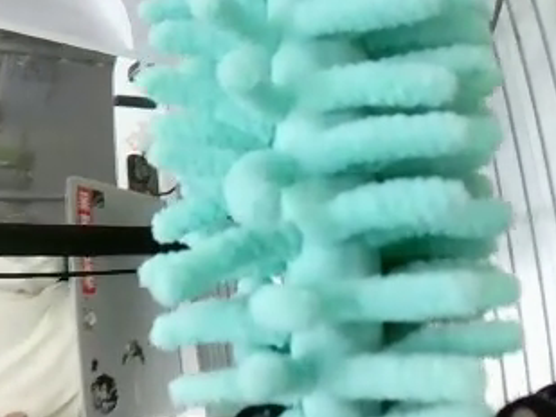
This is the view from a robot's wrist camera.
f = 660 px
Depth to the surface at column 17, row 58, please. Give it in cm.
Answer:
212.8 cm
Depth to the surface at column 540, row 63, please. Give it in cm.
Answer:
41.7 cm
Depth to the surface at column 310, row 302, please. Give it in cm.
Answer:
9.2 cm
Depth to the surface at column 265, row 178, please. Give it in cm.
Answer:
9.5 cm
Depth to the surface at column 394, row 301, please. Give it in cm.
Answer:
9.1 cm
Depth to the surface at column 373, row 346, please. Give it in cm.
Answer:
9.6 cm
